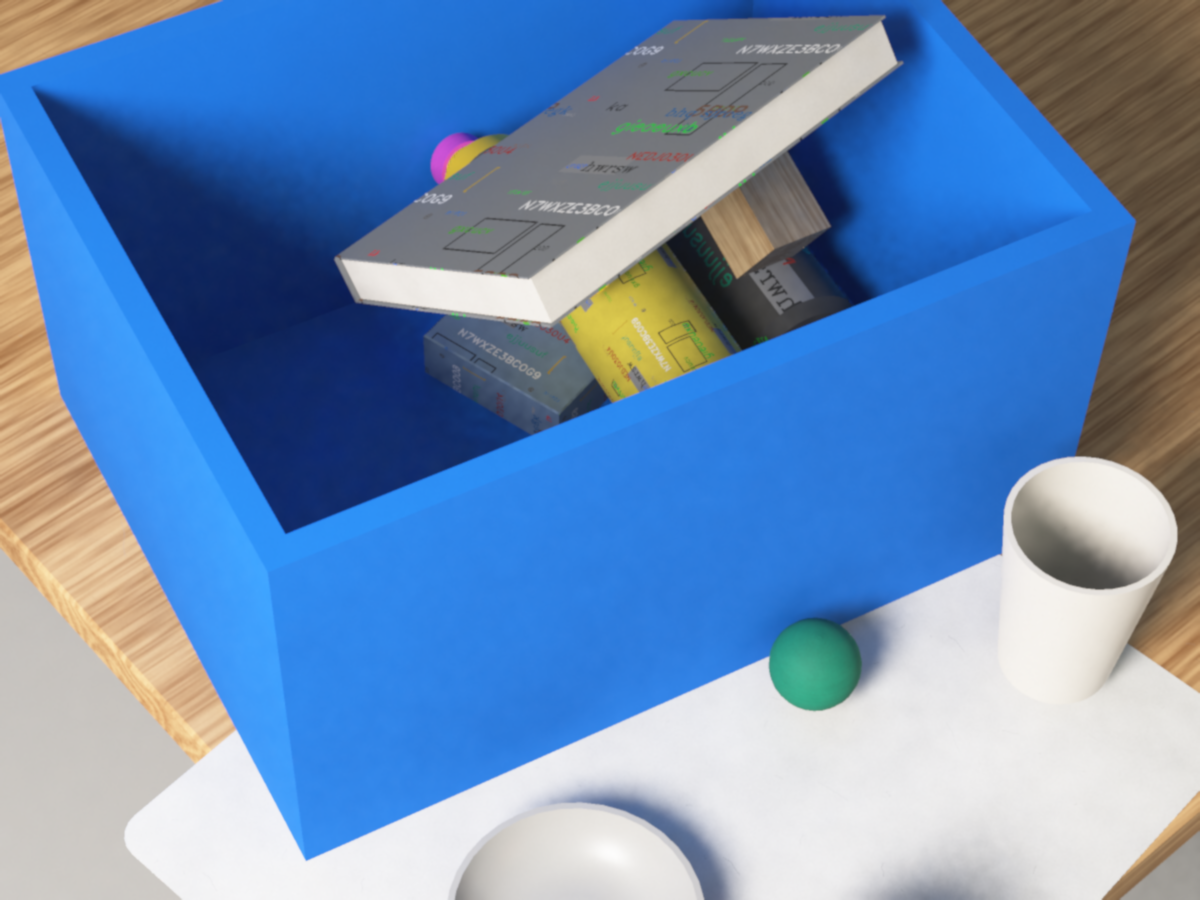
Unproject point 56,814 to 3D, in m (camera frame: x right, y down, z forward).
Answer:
(-0.413, 0.277, 2.038)

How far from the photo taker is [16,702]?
6.887 feet

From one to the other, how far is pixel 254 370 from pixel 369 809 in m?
0.276

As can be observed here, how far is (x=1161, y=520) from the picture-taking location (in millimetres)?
1191

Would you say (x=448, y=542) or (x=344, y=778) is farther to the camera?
(x=344, y=778)

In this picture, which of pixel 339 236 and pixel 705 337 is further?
pixel 339 236

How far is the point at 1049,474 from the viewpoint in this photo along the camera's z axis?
120.4 cm

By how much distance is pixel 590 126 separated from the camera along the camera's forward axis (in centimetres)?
120.9

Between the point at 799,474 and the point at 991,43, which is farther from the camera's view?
the point at 991,43

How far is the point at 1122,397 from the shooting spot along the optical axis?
136.2cm

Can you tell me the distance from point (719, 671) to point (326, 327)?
28.8 cm

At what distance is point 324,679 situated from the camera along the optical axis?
42.80 inches

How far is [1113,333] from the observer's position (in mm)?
1389

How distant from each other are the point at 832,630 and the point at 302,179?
33.8 cm

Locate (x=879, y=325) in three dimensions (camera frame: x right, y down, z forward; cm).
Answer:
(11.4, -5.1, 109.8)

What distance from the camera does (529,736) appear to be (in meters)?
1.203

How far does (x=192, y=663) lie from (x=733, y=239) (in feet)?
1.075

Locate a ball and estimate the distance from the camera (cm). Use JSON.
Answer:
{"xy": [815, 664], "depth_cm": 121.0}
